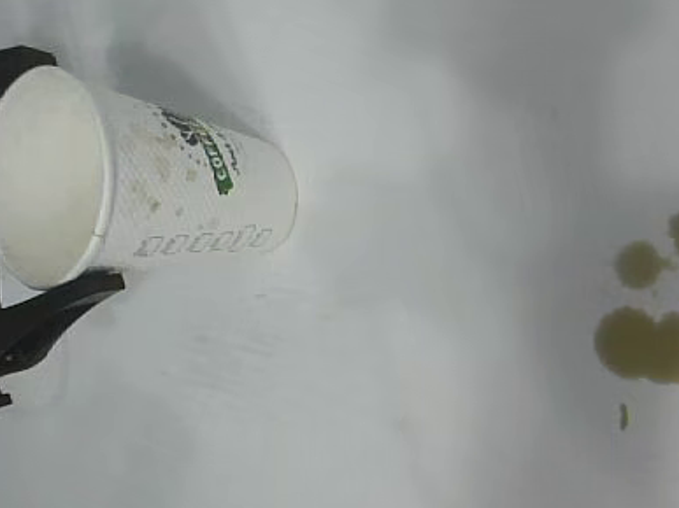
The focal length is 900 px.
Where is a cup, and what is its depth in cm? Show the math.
Position in the image: (207, 179)
Edge pixels: (125, 96), (152, 267)
Span in the image = √((152 - 125)² + (267 - 96)²) = 173 px
Actual span ≈ 6.0 cm
Distance from the camera = focal length × actual span / span in the image = 900 × 6.0 / 173 = 31.2 cm
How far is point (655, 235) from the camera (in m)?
0.322
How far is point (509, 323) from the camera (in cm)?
36.0
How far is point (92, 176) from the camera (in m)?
0.330
